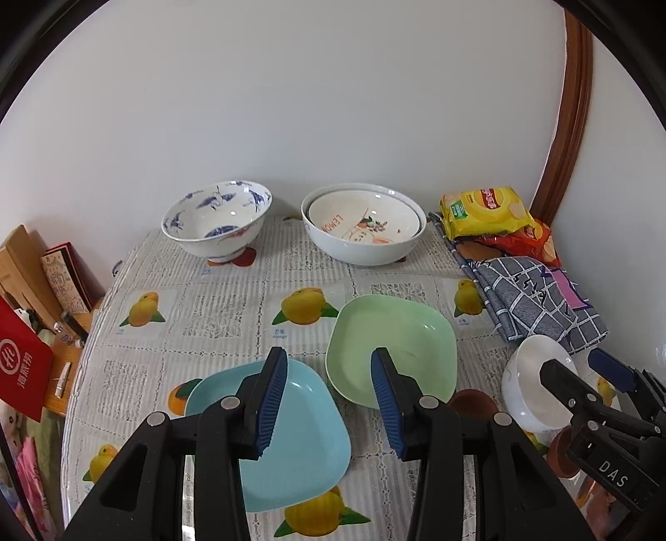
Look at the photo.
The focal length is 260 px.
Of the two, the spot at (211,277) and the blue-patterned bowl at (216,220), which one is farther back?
blue-patterned bowl at (216,220)
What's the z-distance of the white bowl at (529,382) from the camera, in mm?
249
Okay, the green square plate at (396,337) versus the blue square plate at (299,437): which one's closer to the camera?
blue square plate
